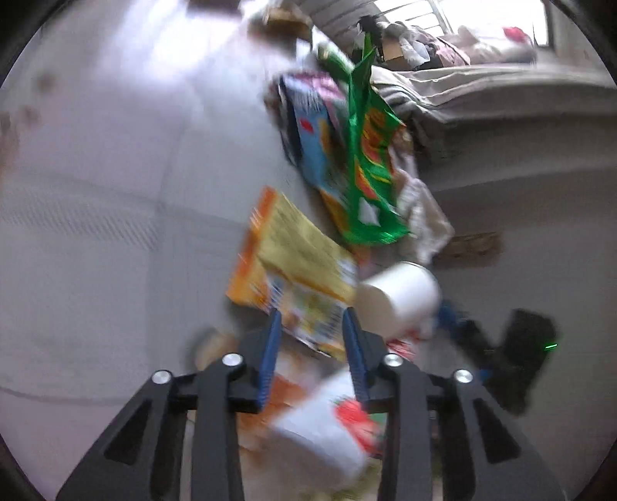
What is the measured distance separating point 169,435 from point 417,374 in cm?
8.3

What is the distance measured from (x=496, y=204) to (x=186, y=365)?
1.87m

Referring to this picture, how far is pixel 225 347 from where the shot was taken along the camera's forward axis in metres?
0.12

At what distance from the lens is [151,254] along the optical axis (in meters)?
0.10

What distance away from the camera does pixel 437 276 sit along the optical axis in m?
1.71

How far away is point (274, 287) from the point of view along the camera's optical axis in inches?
5.51

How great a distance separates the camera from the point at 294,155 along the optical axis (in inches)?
7.11

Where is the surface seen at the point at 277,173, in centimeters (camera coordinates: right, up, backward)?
(-2.4, 6.6, -17.2)

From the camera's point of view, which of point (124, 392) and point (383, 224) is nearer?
point (124, 392)

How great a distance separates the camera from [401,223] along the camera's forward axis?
10.21 inches

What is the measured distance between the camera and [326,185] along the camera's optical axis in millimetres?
187

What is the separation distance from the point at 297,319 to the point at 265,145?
0.427 ft

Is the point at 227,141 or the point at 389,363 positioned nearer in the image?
the point at 389,363

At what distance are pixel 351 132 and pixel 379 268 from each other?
0.555 feet

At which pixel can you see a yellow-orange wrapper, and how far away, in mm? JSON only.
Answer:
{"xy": [293, 266], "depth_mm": 148}

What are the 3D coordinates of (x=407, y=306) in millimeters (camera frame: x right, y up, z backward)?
(84, -40, -187)

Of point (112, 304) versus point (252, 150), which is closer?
point (112, 304)

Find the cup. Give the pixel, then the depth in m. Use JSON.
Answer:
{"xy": [397, 301], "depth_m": 0.178}

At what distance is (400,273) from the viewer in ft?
0.67
